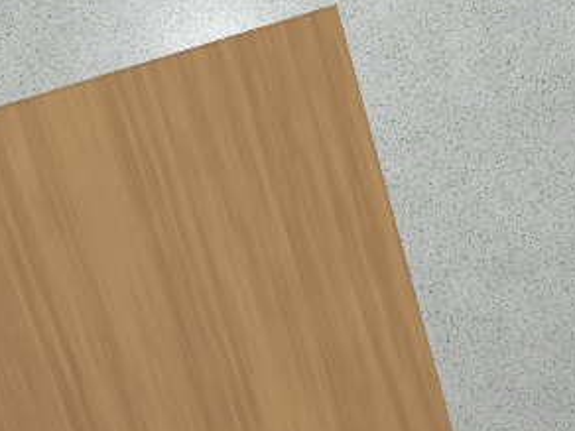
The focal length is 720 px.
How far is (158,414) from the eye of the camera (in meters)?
0.295

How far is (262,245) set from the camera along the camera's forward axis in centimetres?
30.6

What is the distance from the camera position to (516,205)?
1286 millimetres

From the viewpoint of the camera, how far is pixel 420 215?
124.0cm

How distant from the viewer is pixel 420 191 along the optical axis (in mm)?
1239

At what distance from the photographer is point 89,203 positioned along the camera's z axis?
0.942 feet
